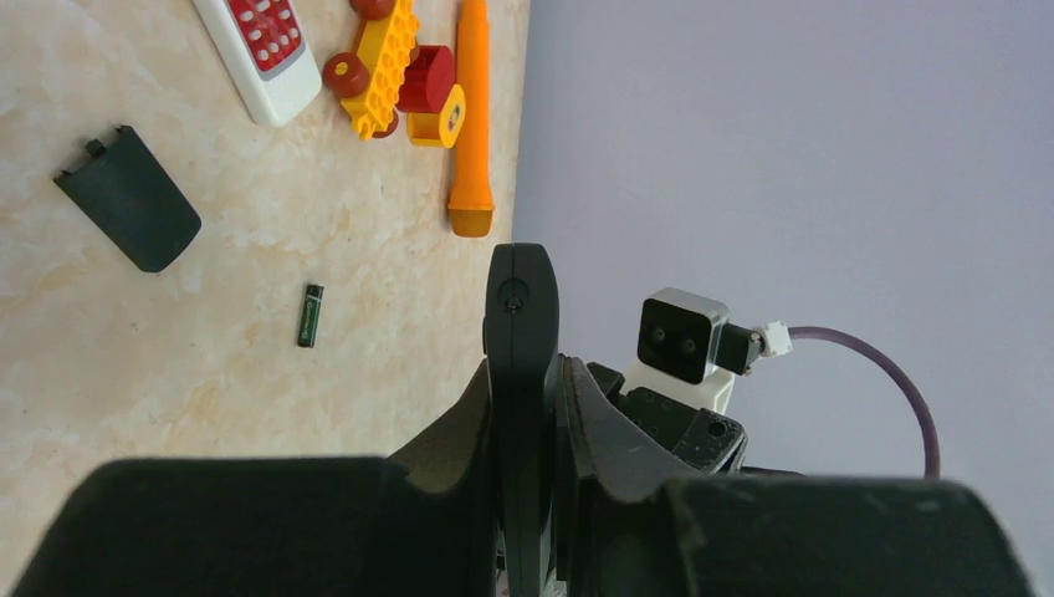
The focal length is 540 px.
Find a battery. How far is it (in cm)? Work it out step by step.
Position in the image: (312, 295)
Edges: (304, 347), (315, 284)
Span in pixels = √((315 − 304)² + (347 − 284)²) = 64 px
Real span ≈ 4.3 cm
Depth = focal length × real span ÷ span in pixels = 540 × 4.3 ÷ 64 = 36.3 cm
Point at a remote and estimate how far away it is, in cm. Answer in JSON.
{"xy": [254, 27], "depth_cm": 27.0}
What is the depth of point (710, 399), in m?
0.28
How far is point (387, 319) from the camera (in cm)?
47.7
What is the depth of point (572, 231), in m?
0.84
